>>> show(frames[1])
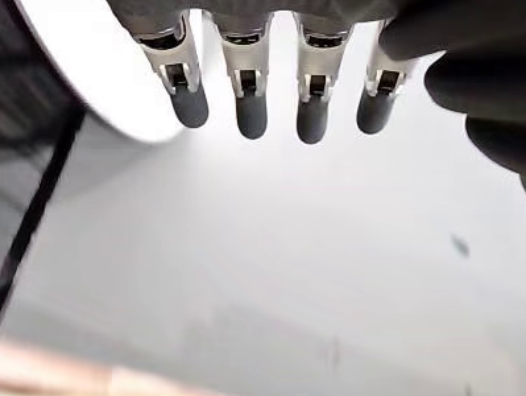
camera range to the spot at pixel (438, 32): 6.0 centimetres
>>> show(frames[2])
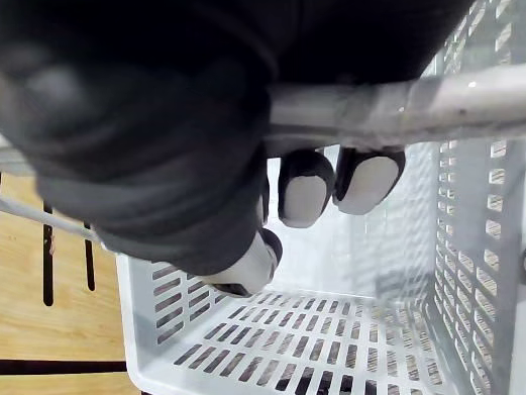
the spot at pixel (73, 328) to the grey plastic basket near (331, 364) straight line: 40.8 centimetres
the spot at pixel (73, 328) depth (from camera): 44.6 centimetres
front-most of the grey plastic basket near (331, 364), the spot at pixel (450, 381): The spot at pixel (450, 381)
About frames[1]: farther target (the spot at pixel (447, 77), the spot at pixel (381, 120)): The spot at pixel (381, 120)
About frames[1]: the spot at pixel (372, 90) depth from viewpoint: 14.9 centimetres
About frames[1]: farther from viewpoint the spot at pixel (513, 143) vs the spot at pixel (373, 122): The spot at pixel (373, 122)
